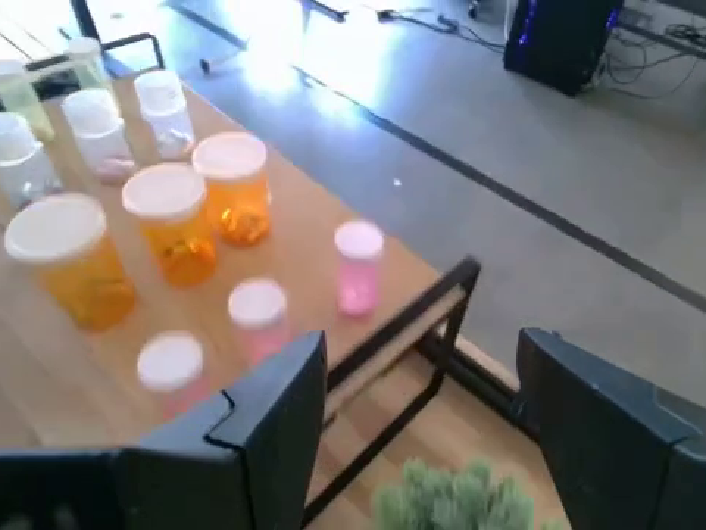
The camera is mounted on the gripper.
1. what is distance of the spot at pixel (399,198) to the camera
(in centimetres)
The z-distance from the camera to the spot at pixel (399,198) is 191.6 centimetres.
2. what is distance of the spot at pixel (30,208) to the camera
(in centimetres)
The z-distance from the camera to the spot at pixel (30,208) is 25.9 centimetres.
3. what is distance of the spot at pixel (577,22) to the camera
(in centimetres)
The z-distance from the camera to the spot at pixel (577,22) is 233.1 centimetres.
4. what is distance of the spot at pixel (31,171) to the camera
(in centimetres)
The z-distance from the camera to the spot at pixel (31,171) is 33.9 centimetres.
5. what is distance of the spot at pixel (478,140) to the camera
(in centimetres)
The z-distance from the camera to the spot at pixel (478,140) is 220.7 centimetres.
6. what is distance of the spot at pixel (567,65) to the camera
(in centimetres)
The z-distance from the camera to the spot at pixel (567,65) is 247.3 centimetres.
